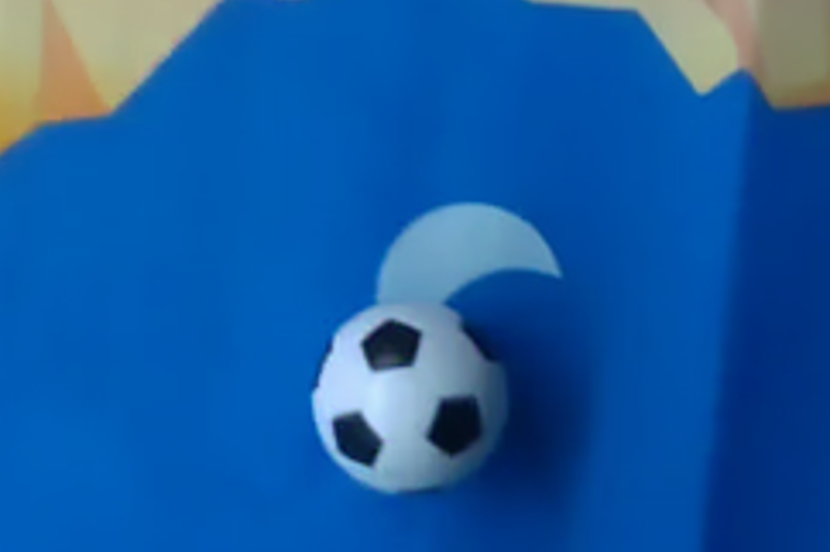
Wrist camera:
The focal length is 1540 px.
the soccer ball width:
35mm
